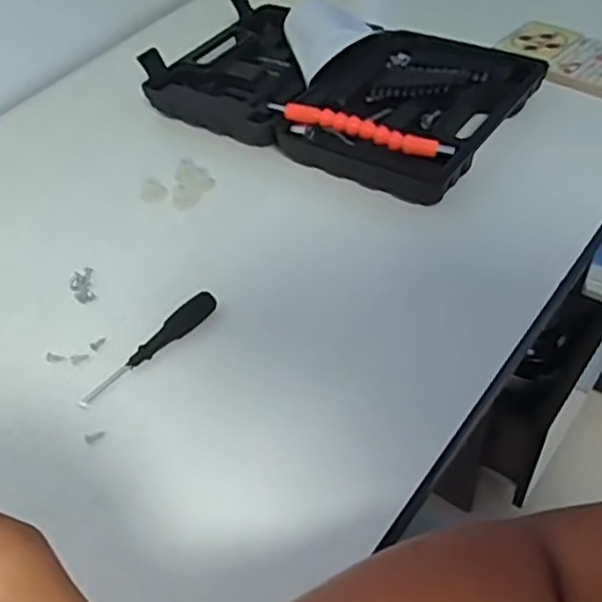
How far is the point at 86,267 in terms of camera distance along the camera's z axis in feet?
1.760

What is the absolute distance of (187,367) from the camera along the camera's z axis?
463 millimetres

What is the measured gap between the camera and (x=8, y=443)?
1.389ft

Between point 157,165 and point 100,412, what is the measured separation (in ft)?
0.908

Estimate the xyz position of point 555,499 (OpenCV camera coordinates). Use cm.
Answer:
(49.1, 38.4, 130.5)

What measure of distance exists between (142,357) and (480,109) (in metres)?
0.393

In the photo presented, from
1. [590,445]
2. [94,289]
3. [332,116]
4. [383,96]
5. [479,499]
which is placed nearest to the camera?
[94,289]

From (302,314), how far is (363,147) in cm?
18.9

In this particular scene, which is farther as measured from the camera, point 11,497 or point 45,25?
point 45,25

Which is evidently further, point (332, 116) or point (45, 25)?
point (45, 25)

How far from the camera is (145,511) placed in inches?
15.54

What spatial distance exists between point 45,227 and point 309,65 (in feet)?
1.059

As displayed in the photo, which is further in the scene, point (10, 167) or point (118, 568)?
point (10, 167)

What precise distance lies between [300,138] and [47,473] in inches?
13.77

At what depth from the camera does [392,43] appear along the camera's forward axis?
2.252ft

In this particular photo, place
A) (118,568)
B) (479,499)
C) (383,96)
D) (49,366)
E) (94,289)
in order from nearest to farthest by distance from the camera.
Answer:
(118,568), (49,366), (94,289), (383,96), (479,499)

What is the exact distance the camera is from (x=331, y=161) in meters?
0.581

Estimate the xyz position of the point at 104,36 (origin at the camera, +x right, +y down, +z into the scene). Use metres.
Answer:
(-0.417, -0.560, 1.377)

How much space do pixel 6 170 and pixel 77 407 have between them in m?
0.328

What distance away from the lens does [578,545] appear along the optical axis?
0.944ft

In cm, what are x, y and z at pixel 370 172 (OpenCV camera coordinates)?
(5.7, -10.8, 55.5)

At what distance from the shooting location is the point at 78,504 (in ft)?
1.291

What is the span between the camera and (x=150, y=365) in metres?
0.457
